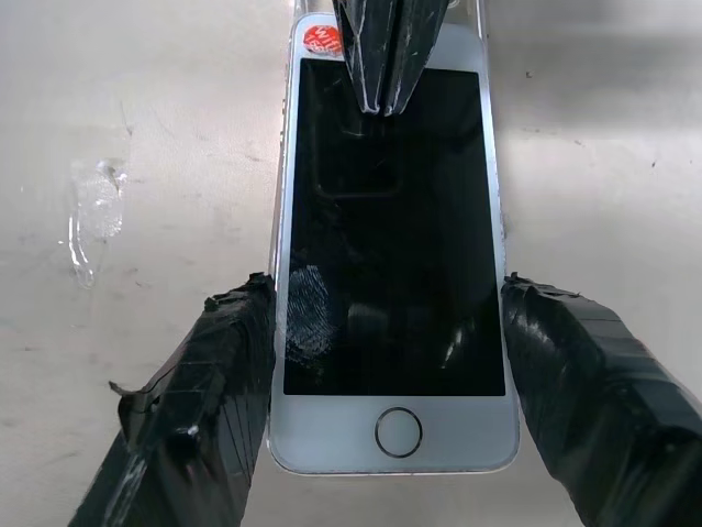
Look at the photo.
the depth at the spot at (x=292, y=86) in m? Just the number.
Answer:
0.113
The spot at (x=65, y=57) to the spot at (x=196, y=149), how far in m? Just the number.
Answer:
0.049
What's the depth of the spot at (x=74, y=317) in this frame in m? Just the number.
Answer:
0.110
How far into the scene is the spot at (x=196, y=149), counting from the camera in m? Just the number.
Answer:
0.123
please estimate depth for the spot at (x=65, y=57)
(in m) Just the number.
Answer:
0.126
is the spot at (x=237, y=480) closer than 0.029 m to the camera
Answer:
no
